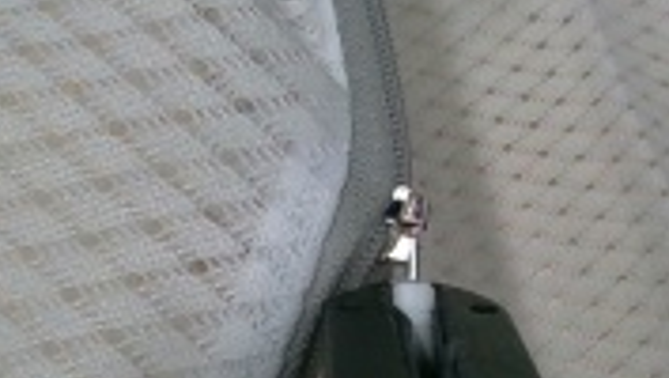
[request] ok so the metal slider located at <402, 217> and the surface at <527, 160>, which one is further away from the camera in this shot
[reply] Probably the surface at <527, 160>.
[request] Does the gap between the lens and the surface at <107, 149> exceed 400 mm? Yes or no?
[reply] No.
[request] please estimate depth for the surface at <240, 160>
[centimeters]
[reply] It's about 15.9 cm away.
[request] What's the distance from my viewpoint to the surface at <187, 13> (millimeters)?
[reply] Its depth is about 174 mm.
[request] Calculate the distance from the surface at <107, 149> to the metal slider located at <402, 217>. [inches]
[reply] Straight line: 2.8 in.
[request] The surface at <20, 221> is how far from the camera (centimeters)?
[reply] 16.4 cm or so.
